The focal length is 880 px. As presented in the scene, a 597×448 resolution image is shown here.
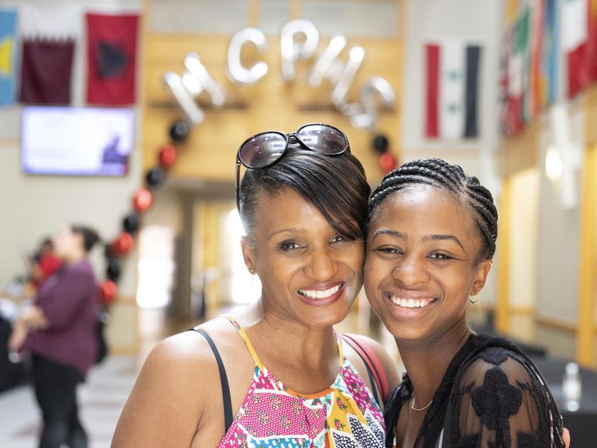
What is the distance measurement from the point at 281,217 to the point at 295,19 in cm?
1476

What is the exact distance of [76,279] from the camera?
19.5 ft

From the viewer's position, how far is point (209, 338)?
1.60 m

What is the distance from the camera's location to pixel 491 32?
52.9 ft

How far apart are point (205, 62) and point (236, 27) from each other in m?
0.85

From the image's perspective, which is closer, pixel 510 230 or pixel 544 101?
pixel 544 101

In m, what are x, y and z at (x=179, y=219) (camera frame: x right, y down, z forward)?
(-2.95, -0.10, 21.77)

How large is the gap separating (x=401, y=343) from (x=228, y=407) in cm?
37

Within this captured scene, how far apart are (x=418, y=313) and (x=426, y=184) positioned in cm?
24

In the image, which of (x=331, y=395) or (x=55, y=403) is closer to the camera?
(x=331, y=395)

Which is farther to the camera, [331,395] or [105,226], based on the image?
[105,226]

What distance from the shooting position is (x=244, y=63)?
15.7 metres

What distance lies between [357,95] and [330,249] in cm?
1447

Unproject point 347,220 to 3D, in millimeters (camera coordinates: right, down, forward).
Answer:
(89, -6, 1635)

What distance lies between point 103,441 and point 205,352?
6.85 metres

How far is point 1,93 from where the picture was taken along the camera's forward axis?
15606 mm

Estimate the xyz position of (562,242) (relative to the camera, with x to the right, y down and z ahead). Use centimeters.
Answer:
(360, 26, 1222)

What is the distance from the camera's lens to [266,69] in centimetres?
1553

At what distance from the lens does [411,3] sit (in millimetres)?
16213

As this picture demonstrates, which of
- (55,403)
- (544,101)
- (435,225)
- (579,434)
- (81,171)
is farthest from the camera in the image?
(81,171)

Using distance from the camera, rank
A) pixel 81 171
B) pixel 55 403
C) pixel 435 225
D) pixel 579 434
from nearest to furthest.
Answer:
pixel 435 225, pixel 579 434, pixel 55 403, pixel 81 171

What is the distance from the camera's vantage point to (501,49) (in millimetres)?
15893

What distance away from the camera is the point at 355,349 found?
6.30ft
